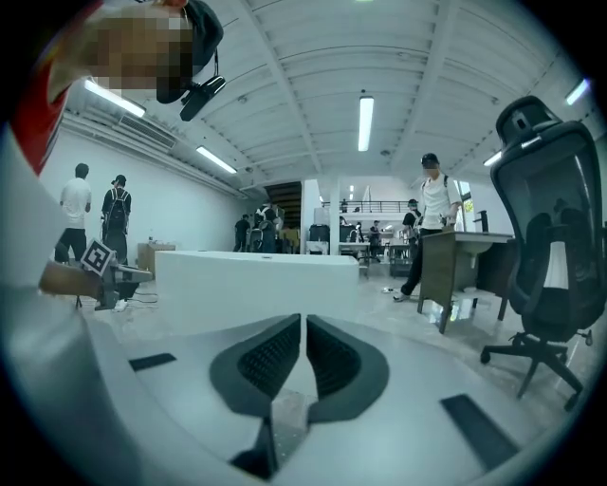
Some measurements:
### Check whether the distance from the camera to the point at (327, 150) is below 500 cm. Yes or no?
yes

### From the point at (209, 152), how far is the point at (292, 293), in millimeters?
about 3392 mm

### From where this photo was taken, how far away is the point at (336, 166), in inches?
about 142.3 in

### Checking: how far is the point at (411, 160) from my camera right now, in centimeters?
about 289.8 cm

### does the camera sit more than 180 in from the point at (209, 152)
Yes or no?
no

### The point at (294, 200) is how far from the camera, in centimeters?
about 486.0 cm

